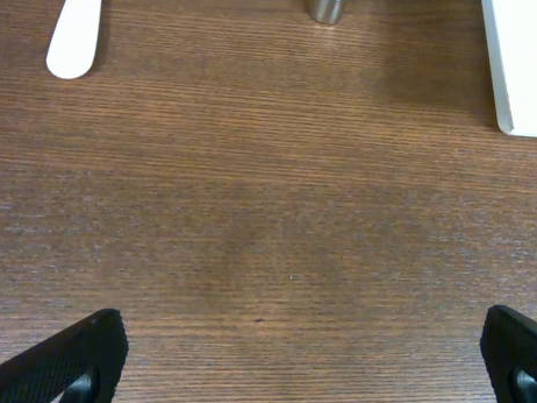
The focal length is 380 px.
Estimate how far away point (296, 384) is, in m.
0.160
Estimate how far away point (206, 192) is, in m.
0.180
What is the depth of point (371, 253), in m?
0.178
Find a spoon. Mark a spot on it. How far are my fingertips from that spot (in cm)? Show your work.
Where the fingertips would meet: at (302, 328), depth ≈ 9.5 cm
Spoon: at (71, 51), depth ≈ 19.1 cm
Forward = object depth - fingertip depth = 19.1 - 9.5 = 9.6 cm
Right of the fingertips ≈ -11.9 cm
Down from the fingertips ≈ -10.7 cm
Distance = sqrt(forward^2 + right^2 + down^2) = sqrt(9.6^2 + (-11.9)^2 + (-10.7)^2) = 18.7 cm
